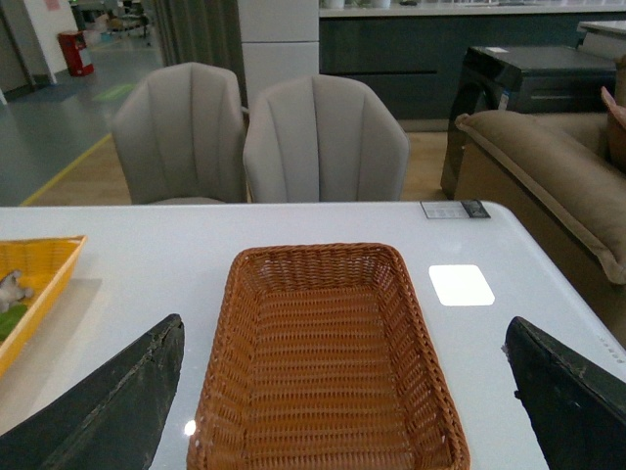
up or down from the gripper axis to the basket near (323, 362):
down
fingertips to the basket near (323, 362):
40.7 cm
